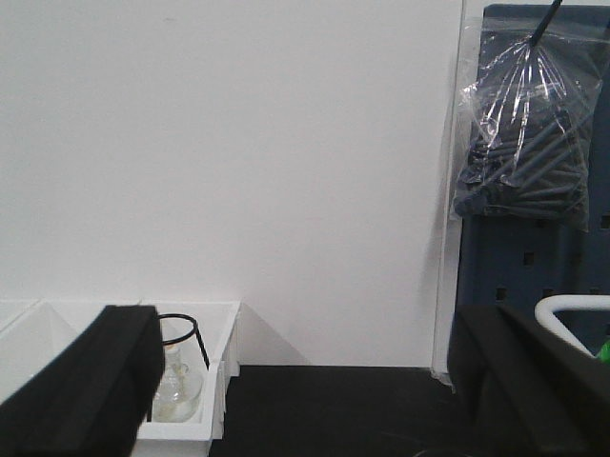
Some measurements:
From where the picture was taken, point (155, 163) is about 70 centimetres away.
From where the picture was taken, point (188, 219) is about 72 centimetres away.
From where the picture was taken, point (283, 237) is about 72 centimetres away.
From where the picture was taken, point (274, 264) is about 73 centimetres away.
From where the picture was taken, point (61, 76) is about 67 centimetres away.
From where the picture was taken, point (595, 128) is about 63 centimetres away.
